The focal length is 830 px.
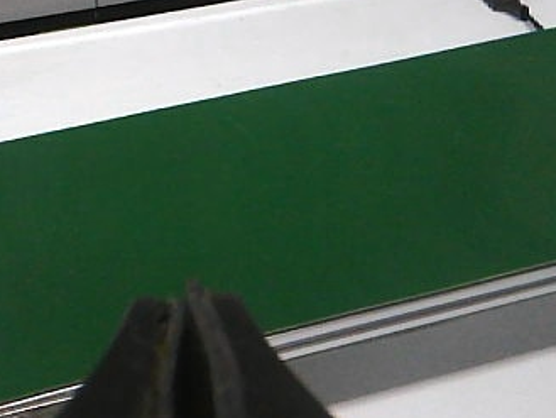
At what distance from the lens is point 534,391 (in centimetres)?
41.7

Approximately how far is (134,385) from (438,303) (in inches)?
11.45

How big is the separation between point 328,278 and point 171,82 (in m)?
0.240

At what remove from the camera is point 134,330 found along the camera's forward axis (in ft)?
0.346

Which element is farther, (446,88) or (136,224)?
(446,88)

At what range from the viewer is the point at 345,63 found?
0.577 metres

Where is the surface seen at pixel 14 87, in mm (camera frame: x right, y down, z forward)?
(-180, -83, 548)

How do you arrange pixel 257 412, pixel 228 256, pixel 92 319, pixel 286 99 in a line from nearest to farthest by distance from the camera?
1. pixel 257 412
2. pixel 92 319
3. pixel 228 256
4. pixel 286 99

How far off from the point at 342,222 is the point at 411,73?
0.118 metres

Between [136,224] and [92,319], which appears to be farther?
[136,224]

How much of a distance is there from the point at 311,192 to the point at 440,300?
0.078m

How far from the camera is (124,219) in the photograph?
15.25 inches

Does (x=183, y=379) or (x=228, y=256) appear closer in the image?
(x=183, y=379)

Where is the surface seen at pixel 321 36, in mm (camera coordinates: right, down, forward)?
(31, -124, 597)

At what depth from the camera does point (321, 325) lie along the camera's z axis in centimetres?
35.5

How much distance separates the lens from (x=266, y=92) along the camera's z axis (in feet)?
1.476

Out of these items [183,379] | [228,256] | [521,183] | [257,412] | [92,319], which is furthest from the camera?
[521,183]

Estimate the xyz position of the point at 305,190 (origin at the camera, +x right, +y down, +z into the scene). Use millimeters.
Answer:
(13, -9, 404)

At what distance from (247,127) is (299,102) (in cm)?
3.4

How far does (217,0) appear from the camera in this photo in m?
0.622

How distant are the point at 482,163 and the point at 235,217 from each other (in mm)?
125

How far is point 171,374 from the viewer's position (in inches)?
3.79

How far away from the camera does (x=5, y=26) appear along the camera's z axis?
1.914 feet
